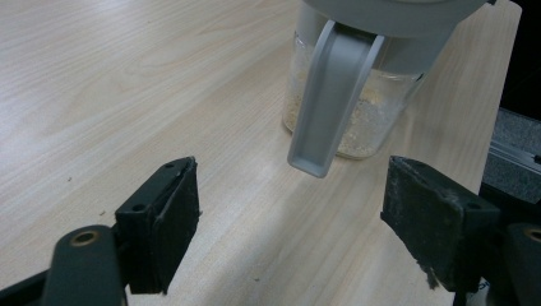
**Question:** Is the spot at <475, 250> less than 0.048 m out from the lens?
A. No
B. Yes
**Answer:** A

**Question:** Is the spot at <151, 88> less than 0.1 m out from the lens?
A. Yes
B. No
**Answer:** B

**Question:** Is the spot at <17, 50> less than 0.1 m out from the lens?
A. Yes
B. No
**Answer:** B

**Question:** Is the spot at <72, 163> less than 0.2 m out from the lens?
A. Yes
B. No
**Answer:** A

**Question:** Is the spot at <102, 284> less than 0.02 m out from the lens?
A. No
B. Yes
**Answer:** A

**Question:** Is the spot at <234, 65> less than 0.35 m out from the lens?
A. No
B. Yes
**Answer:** B

